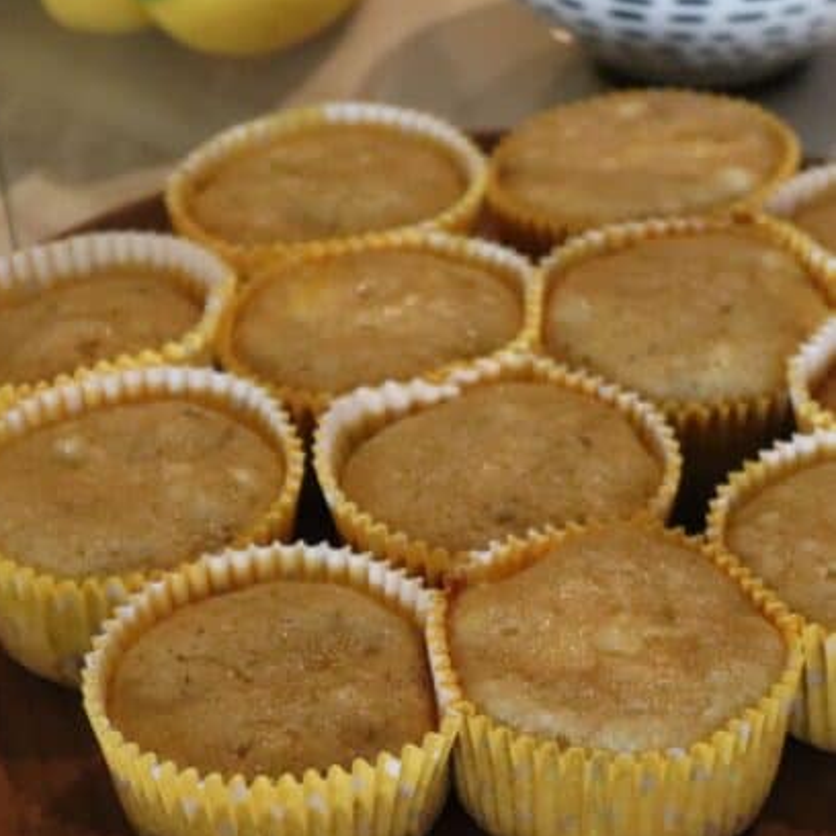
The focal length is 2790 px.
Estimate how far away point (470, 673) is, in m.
0.504
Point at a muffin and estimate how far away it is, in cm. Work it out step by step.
Location: (490, 462)
Edge pixels: (318, 478), (675, 441)
Size in the image = √((675 − 318)² + (478 − 441)²) = 359 px
Physical size ≈ 7.2 cm
Depth = focal length × physical size / size in the image = 2790 × 7.2 / 359 = 56.0 cm
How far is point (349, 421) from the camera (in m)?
0.575
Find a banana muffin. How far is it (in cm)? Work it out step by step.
Location: (613, 644)
Edge pixels: (449, 640), (785, 648)
Size in the image = √((785 − 449)² + (648 − 640)²) = 336 px
Physical size ≈ 6.1 cm
Depth = focal length × physical size / size in the image = 2790 × 6.1 / 336 = 50.7 cm
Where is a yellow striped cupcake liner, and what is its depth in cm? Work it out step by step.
Location: (421, 398)
Edge pixels: (318, 476), (658, 414)
Size in the image = √((658 − 318)² + (476 − 414)²) = 346 px
Physical size ≈ 7.1 cm
Depth = focal length × physical size / size in the image = 2790 × 7.1 / 346 = 57.3 cm
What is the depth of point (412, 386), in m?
0.576
